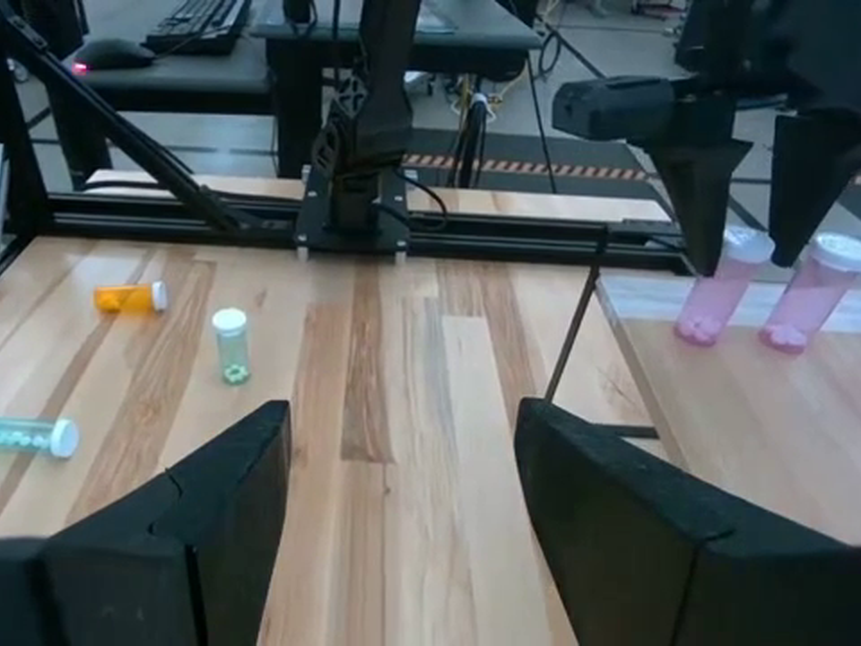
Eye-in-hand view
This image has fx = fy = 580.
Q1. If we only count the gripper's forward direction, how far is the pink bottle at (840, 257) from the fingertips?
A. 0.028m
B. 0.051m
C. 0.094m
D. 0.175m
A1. D. 0.175m

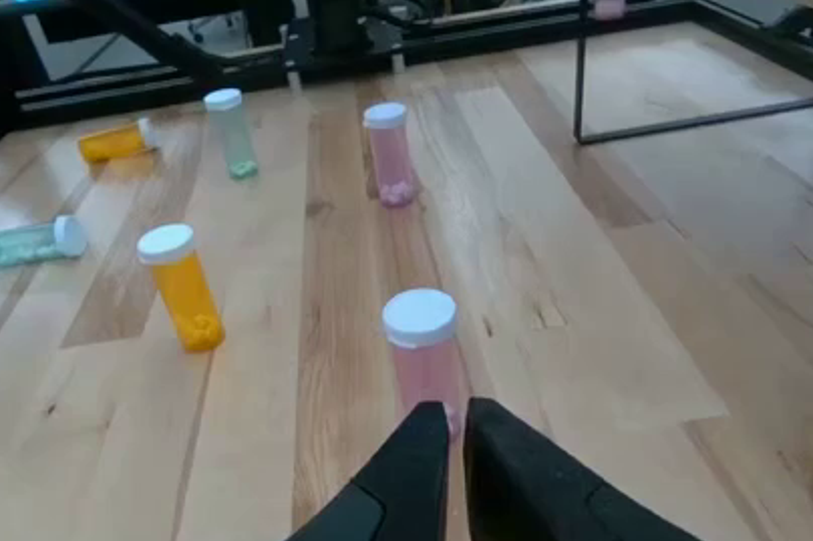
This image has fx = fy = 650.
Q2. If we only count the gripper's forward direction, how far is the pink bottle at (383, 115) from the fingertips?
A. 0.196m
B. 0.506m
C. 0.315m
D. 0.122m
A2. C. 0.315m

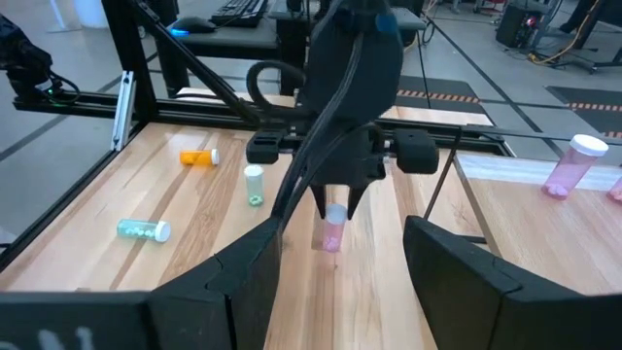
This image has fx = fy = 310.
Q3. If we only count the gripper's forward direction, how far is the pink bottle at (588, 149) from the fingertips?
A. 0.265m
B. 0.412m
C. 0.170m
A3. C. 0.170m

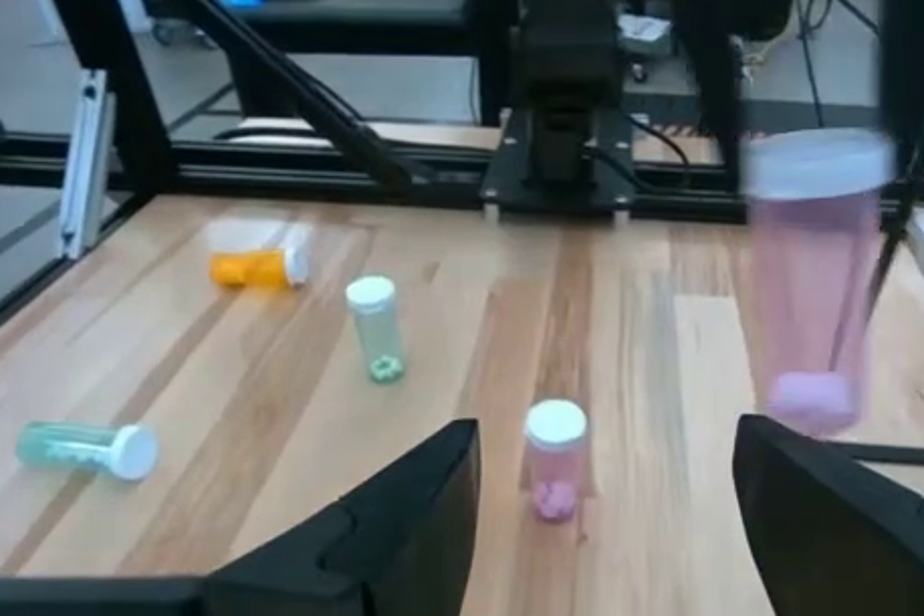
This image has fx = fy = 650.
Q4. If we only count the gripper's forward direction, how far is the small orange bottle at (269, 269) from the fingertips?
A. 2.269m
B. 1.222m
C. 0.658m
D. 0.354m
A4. D. 0.354m

